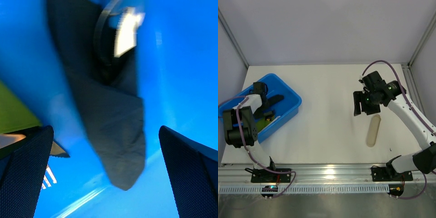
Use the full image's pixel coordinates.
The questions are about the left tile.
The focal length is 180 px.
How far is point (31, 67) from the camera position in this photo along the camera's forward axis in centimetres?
12.8

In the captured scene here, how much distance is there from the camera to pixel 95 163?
8.49 inches

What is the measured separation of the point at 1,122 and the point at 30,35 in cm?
6.0

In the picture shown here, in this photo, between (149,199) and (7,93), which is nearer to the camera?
(7,93)

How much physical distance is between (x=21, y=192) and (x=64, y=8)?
11.2 cm

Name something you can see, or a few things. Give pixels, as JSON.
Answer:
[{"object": "tub", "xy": [191, 68]}, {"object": "black paper napkin", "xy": [115, 122]}]

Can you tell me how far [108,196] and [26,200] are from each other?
163 millimetres

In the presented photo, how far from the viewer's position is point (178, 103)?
0.202 metres

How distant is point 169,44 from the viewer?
6.34 inches

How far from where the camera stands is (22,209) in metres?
0.099

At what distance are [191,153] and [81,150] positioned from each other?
0.123 metres

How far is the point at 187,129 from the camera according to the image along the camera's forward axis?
0.218 metres

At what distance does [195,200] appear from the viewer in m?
0.092

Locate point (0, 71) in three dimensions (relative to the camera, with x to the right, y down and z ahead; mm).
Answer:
(-73, -25, 119)

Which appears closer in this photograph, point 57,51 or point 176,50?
point 57,51

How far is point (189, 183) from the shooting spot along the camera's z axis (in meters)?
0.099

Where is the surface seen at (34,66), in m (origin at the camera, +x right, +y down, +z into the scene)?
(-0.054, -0.031, 0.128)

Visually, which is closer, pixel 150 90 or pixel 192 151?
pixel 192 151
